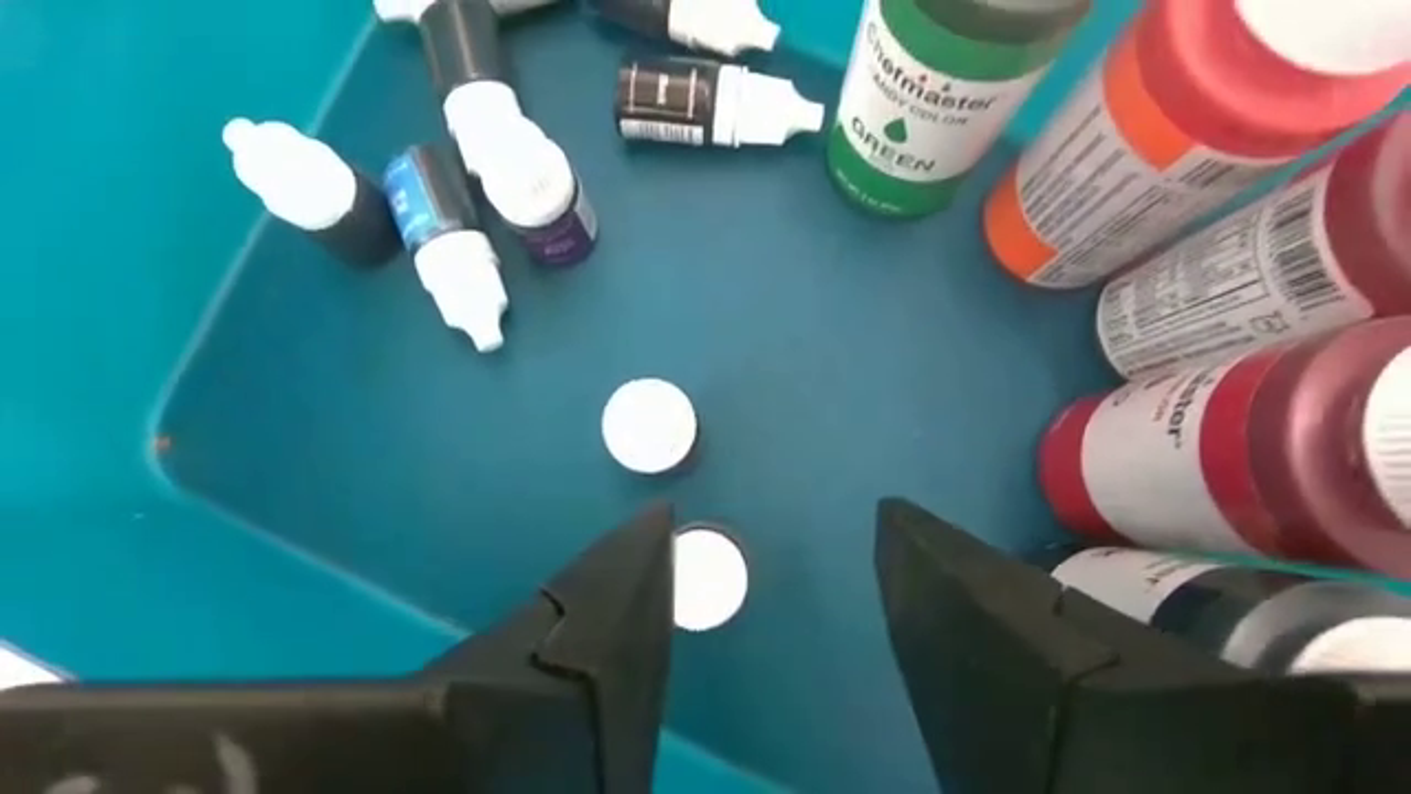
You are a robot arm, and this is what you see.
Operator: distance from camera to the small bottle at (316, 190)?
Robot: Estimated at 14.4 cm.
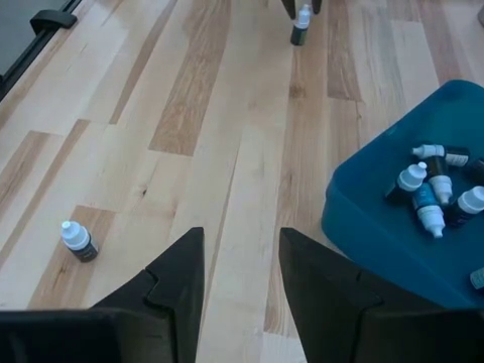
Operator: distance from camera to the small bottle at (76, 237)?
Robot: Estimated at 23.9 cm.
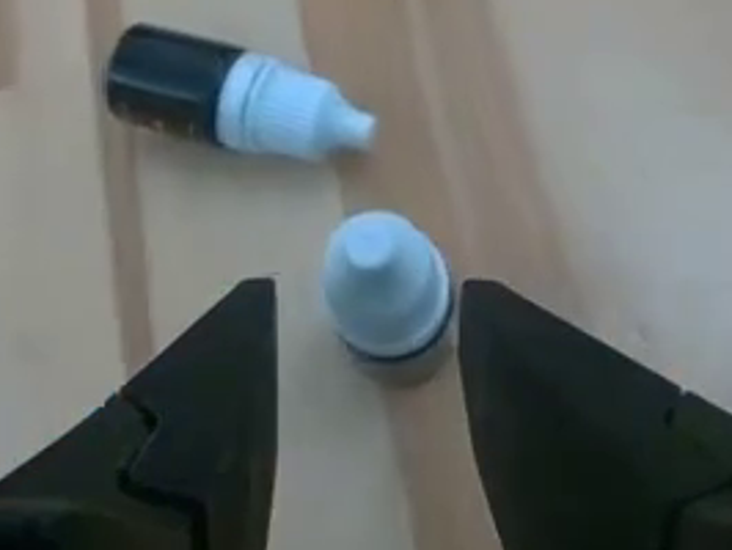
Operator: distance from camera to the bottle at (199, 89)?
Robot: Estimated at 15.7 cm.
